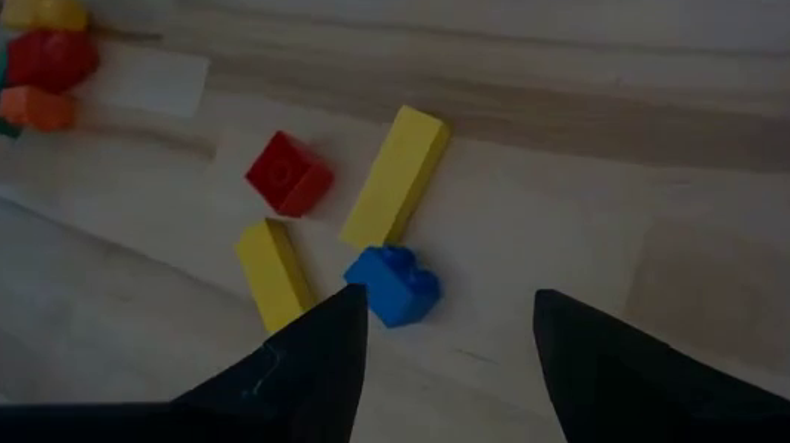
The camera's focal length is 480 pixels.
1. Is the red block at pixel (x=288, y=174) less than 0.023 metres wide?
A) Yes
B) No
B
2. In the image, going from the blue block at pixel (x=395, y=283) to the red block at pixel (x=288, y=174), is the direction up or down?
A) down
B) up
B
